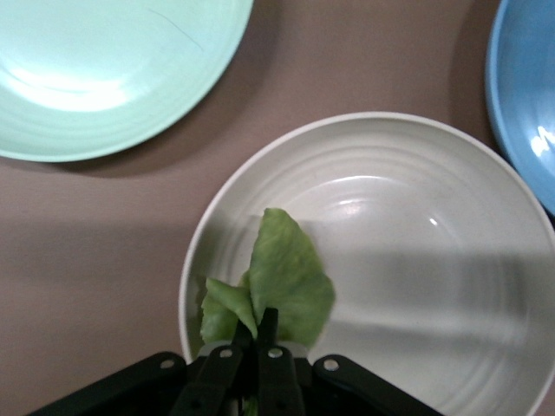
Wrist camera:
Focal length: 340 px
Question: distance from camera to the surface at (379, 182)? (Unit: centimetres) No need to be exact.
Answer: 18

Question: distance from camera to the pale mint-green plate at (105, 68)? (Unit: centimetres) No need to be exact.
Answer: 18

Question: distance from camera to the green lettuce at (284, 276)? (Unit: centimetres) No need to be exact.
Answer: 16

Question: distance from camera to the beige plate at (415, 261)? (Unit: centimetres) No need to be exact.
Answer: 19

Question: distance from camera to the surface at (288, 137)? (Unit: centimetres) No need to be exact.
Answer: 16

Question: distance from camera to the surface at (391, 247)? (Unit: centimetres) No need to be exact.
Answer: 19

